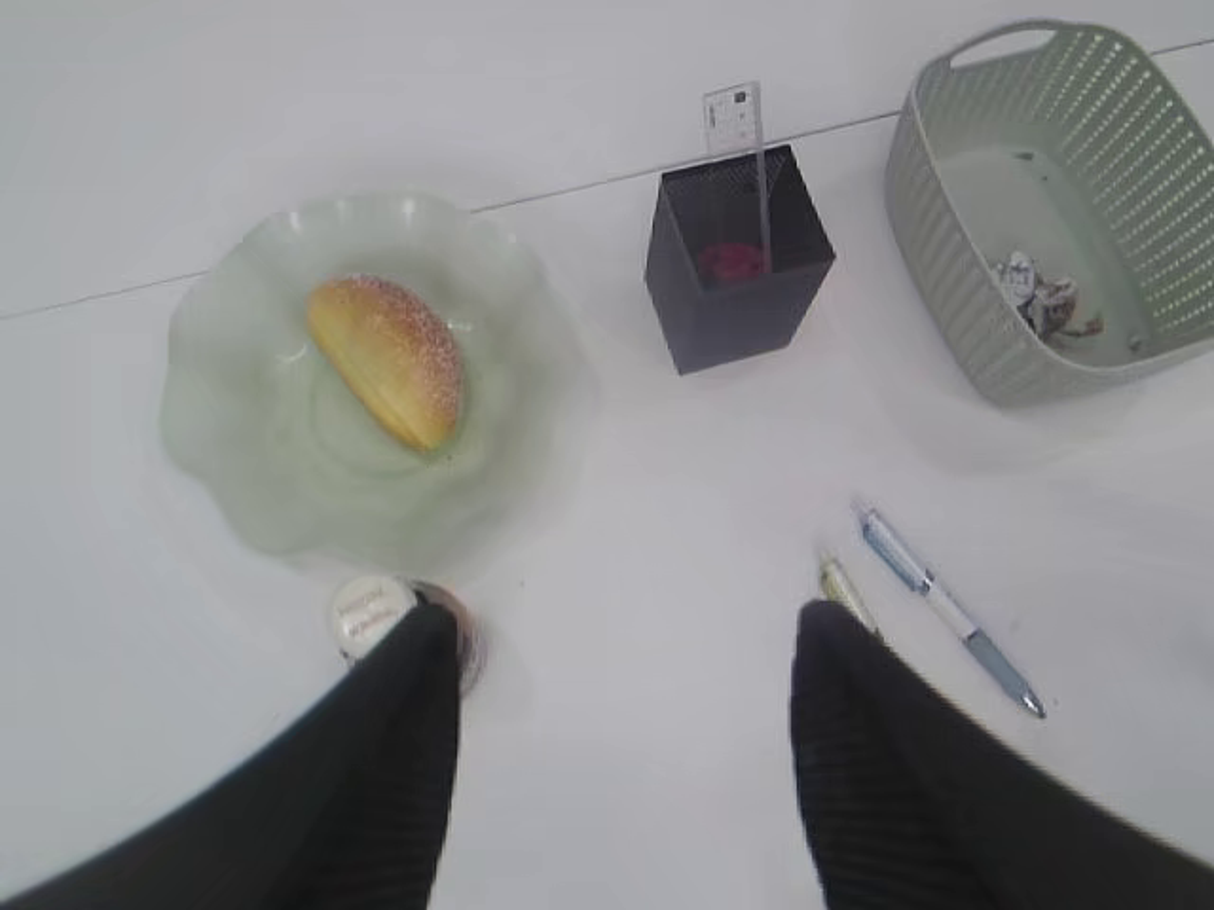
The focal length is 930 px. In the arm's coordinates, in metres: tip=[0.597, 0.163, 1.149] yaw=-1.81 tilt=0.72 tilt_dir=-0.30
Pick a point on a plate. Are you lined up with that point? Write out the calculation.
Plate: pixel (262, 421)
Where the gripper would land if lowered straight down: (576, 740)
Gap right in the picture ~ -0.179 m
Gap up in the picture ~ 0.167 m
Picture right, in the arm's axes = (cos(yaw), sin(yaw)) = (cos(-1.81), sin(-1.81)) = (-0.237, -0.972)
Picture up, in the arm's axes = (-sin(yaw), cos(yaw)) = (0.972, -0.237)
Move = gap right * picture right + gap up * picture up = -0.179 * (-0.237, -0.972) + 0.167 * (0.972, -0.237) = (0.205, 0.134) m
New position = tip + move = (0.597, 0.163) + (0.205, 0.134) = (0.802, 0.297) m
Length of the move = sqrt(0.205**2 + 0.134**2) = 0.245 m
Lined up (within 0.02 m)? 0.245 >= 0.02, so no
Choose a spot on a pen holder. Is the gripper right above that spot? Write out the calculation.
Pen holder: pixel (723, 308)
Where the gripper would land if lowered straight down: (576, 740)
Gap right in the picture ~ 0.070 m
Gap up in the picture ~ 0.210 m
Picture right, in the arm's axes = (cos(yaw), sin(yaw)) = (cos(-1.81), sin(-1.81)) = (-0.237, -0.972)
Picture up, in the arm's axes = (-sin(yaw), cos(yaw)) = (0.972, -0.237)
Move = gap right * picture right + gap up * picture up = 0.070 * (-0.237, -0.972) + 0.210 * (0.972, -0.237) = (0.188, -0.118) m
New position = tip + move = (0.597, 0.163) + (0.188, -0.118) = (0.785, 0.045) m
Length of the move = sqrt(0.188**2 + (-0.118)**2) = 0.222 m
Lined up (within 0.02 m)? 0.222 >= 0.02, so no
